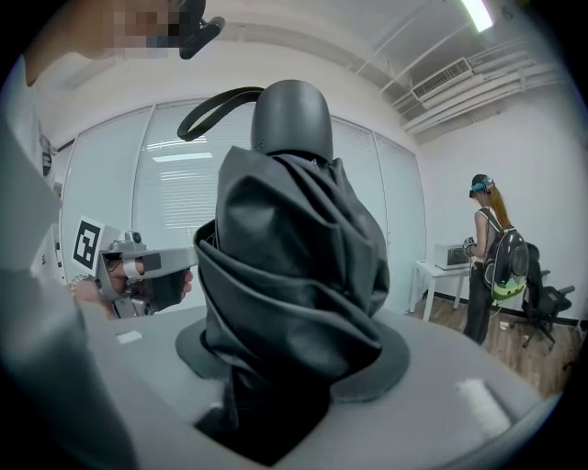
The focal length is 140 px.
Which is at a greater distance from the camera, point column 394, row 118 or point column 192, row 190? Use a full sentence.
Out of point column 394, row 118 and point column 192, row 190, the one further from the camera is point column 394, row 118.
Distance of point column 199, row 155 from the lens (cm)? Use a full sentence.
From the viewpoint of this photo, point column 199, row 155 is 77.5 centimetres away.
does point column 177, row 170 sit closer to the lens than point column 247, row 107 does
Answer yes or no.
yes
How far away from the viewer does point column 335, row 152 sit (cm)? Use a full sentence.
Looking through the camera, point column 335, row 152 is about 117.1 centimetres away.
